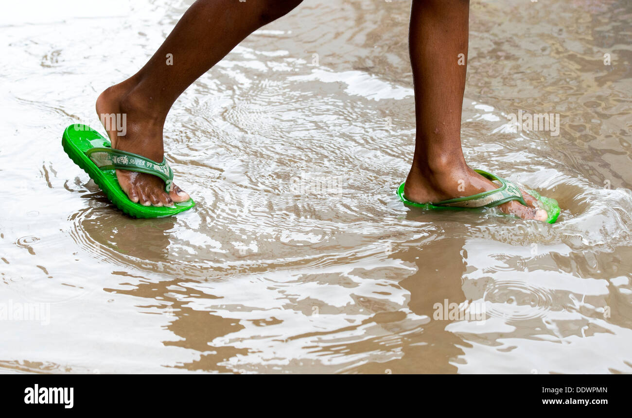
Query: Please report the distance between the lens and the flip flop sole near x=545, y=201.
Result: approximately 4.3 ft
Query: Please report the distance between the lens and the point at x=65, y=321.
Result: approximately 3.5 ft
Query: Please report the distance between the lens and the green flip flop near x=489, y=197.
Result: approximately 4.3 ft
Query: Please report the distance between the lens and the point at x=234, y=108.
Result: approximately 5.6 ft
Query: Please report the distance between the lens and the point at x=71, y=305.
Result: approximately 3.6 ft
Query: Please report the distance between the lens and the point at x=310, y=183.
Result: approximately 4.6 ft
